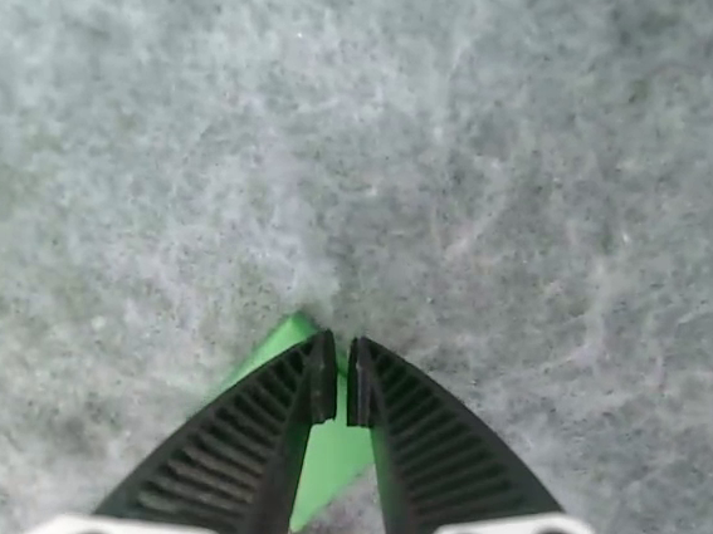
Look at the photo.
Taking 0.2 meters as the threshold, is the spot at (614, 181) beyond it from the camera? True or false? False.
